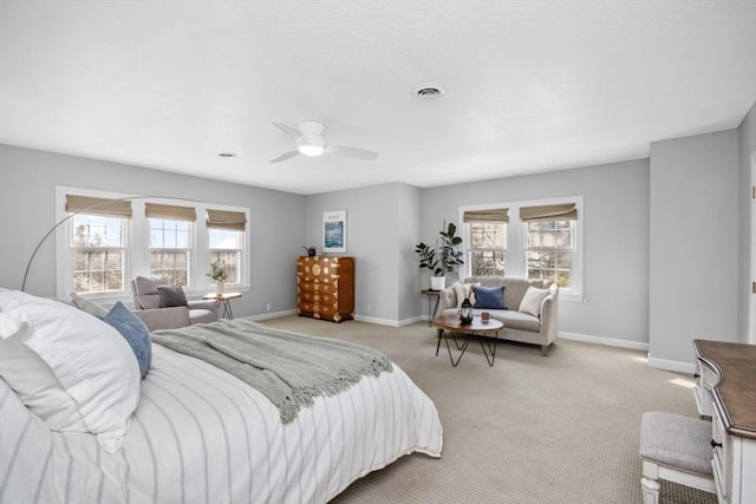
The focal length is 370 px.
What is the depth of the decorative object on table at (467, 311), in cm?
428.5
